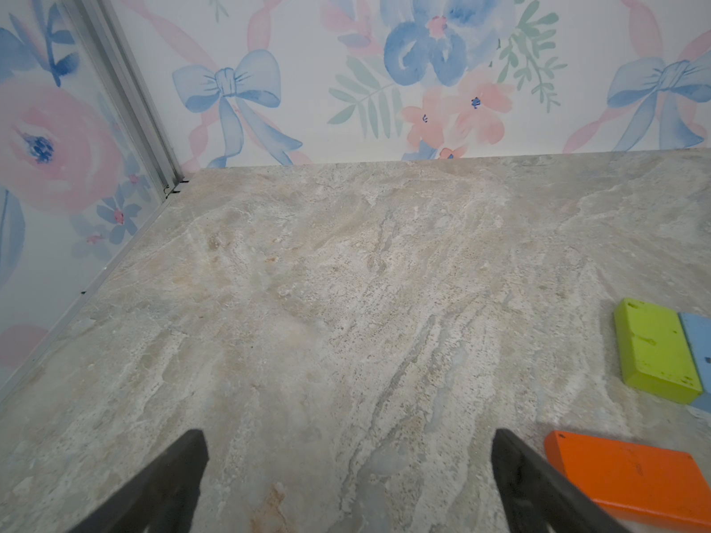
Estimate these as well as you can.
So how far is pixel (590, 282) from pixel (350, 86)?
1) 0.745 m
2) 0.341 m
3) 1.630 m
2

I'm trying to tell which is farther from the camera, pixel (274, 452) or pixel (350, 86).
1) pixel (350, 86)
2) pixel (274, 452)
1

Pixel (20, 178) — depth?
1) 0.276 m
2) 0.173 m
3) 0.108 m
1

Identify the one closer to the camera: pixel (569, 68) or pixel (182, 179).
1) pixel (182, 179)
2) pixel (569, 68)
2

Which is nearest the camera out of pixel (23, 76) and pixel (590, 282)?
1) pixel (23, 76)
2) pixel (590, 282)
2

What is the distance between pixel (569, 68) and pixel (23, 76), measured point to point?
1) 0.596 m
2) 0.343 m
1

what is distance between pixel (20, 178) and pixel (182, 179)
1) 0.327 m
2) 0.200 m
2

